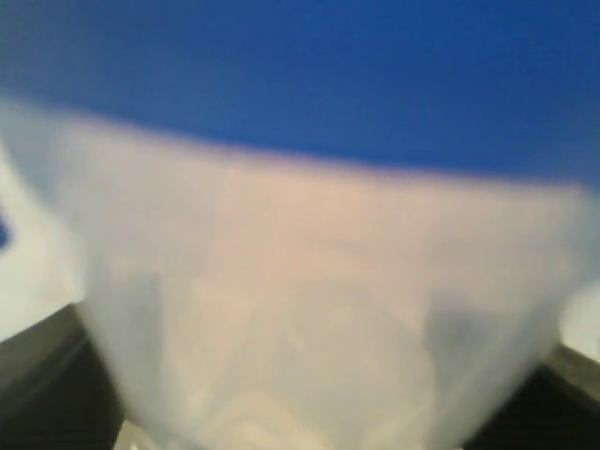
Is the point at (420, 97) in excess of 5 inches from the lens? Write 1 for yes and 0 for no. 1
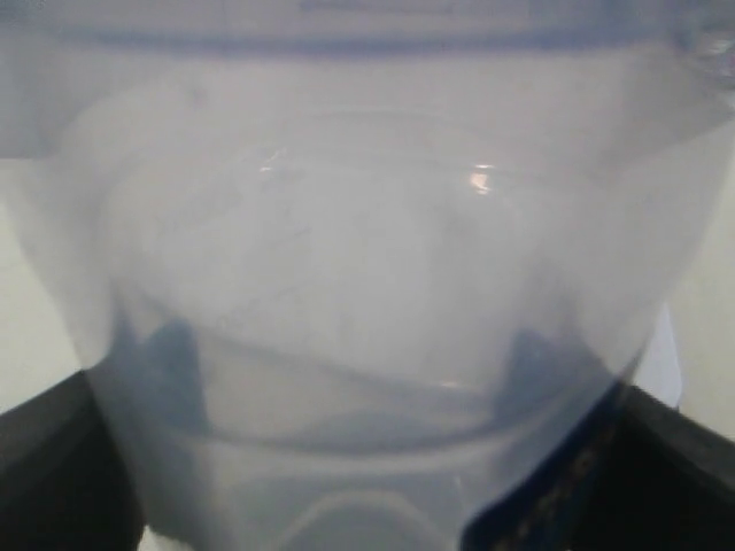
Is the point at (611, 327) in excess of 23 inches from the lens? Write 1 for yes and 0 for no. 0
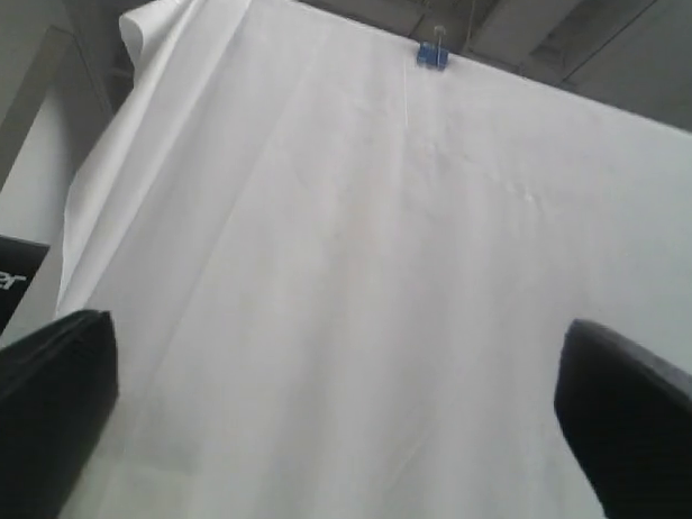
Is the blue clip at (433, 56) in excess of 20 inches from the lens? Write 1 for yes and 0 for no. 1
